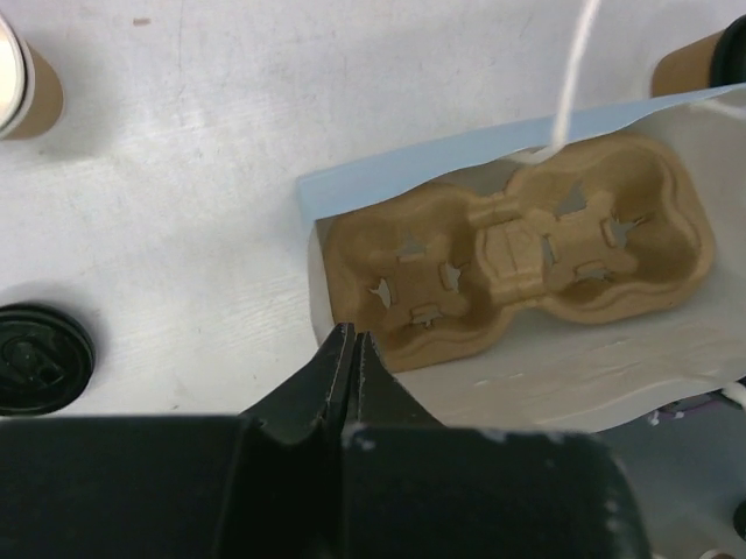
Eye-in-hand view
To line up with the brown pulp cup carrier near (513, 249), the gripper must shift right.
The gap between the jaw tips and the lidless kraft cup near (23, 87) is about 25.1 cm.
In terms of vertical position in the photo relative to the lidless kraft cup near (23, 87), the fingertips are further down.
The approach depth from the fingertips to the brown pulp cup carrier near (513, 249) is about 10.4 cm.
